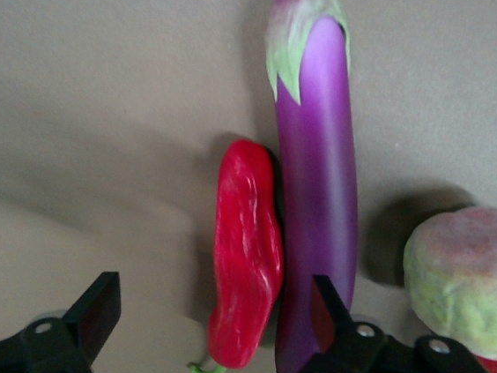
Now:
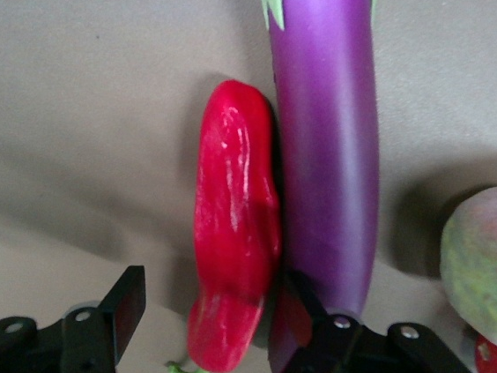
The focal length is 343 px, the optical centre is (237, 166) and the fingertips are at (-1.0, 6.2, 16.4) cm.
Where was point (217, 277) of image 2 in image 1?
[231, 291]
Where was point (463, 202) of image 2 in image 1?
[419, 225]
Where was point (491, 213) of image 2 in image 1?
[435, 237]
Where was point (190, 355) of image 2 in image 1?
[211, 356]
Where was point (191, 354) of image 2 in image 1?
[212, 355]
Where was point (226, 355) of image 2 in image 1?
[240, 354]
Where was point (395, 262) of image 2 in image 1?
[369, 274]
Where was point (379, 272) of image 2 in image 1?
[357, 284]
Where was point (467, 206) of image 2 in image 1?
[419, 230]
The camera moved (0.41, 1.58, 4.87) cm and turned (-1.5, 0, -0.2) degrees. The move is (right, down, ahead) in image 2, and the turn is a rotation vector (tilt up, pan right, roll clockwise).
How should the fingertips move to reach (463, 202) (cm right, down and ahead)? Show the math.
Match in image 1: (419, 225)
Lens distortion: small
Without the rotation = (419, 225) rotated by (1.5, 0, 0.2) degrees = (418, 216)
Shift in x = 418 - 463 = -45 px
Pixels from centre = 418 - 237 = 181 px
Depth = (focal length * move right - pixels from centre * move ahead) / shift = (343 * 0.41 - 181 * 4.87) / (-45) = (140.63 - 881.47) / (-45) = -740.84 / (-45) = 16.5 cm
Right of the camera ≈ 11.1 cm
Down from the camera ≈ 1.7 cm
Offset = (right, down, depth) - fingertips = (11.1, 1.7, 16.5) - (-1.0, 6.2, 16.4) = (12.1, -4.5, 0.1) cm
Between the fingers? no
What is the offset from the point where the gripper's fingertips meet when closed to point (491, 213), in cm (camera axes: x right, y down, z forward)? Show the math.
Match in image 1: (435, 237)
Lens distortion: small
Without the rotation = (435, 237) rotated by (1.5, 0, 0.2) degrees = (434, 228)
Shift in x = 434 - 491 = -57 px
Pixels from centre = 434 - 237 = 197 px
Depth = (focal length * move right - pixels from centre * move ahead) / shift = (343 * 0.41 - 197 * 4.87) / (-57) = (140.63 - 959.39) / (-57) = -818.76 / (-57) = 14.4 cm
Right of the camera = (x - centre x) * depth / focal length = (491 - 237) * 14.4 / 343 = 10.7 cm
Down from the camera = (y - centre y) * depth / focal length = (213 - 166) * 14.4 / 343 = 2.0 cm
Offset = (right, down, depth) - fingertips = (10.7, 2.0, 14.4) - (-1.0, 6.2, 16.4) = (11.7, -4.2, -2.0) cm
Between the fingers? no
